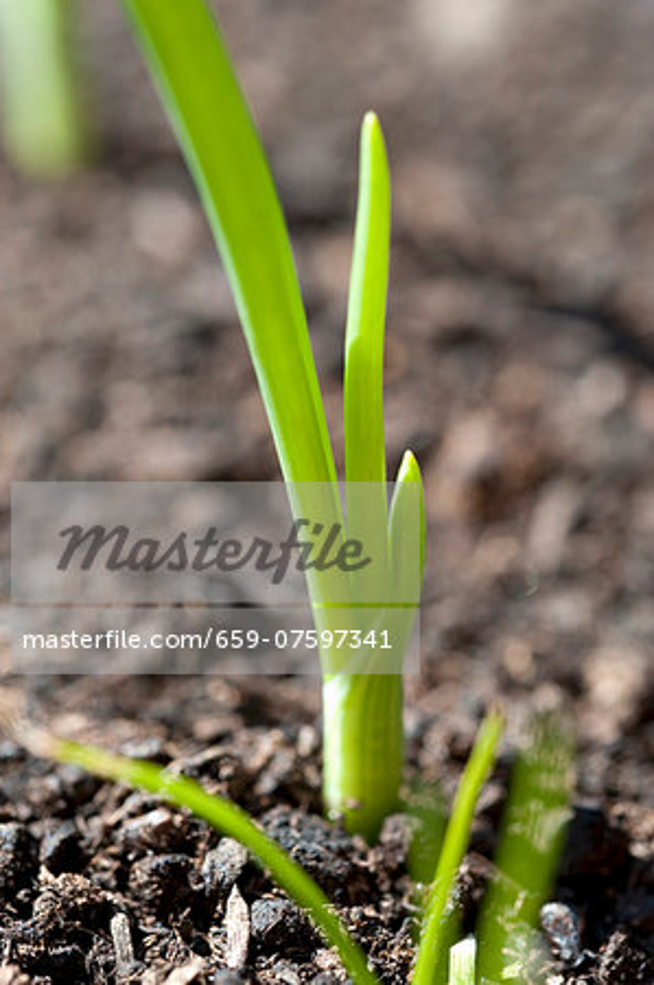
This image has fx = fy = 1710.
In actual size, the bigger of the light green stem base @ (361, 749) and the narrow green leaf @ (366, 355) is the narrow green leaf.
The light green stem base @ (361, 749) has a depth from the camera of 6.8 inches.
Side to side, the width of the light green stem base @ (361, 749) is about 0.3 inches.
